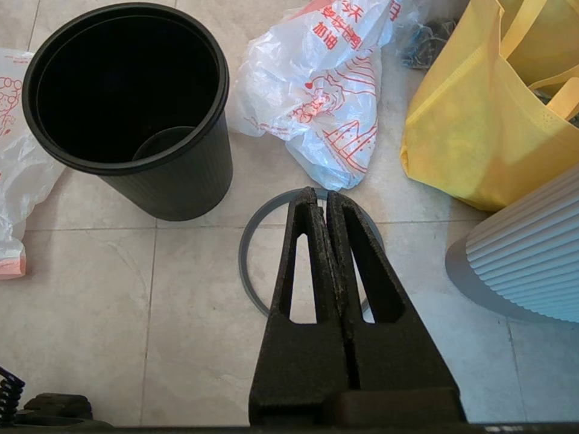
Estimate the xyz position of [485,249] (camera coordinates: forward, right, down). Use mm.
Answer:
(540, 274, 46)

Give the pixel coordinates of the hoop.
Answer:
(250, 266)

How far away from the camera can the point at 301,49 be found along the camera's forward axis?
2.103 feet

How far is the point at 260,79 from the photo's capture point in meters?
0.67

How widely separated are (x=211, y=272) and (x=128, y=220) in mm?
186

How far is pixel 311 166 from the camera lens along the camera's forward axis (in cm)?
69.2

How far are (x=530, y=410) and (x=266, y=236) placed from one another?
1.716 ft

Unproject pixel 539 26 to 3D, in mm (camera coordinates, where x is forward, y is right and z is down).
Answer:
(482, 315, -240)

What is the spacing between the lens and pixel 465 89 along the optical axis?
57.0cm

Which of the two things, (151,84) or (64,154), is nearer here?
(64,154)

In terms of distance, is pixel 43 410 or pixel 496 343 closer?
pixel 43 410

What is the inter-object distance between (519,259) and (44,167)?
759 millimetres

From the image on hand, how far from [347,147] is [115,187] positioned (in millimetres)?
387

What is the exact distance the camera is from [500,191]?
0.57 meters

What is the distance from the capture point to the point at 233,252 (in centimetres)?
69.6

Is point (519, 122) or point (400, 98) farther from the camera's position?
point (400, 98)

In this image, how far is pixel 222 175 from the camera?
64.5 centimetres

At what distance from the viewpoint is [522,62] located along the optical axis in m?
0.52

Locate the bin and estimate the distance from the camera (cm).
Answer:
(178, 180), 53.0 cm
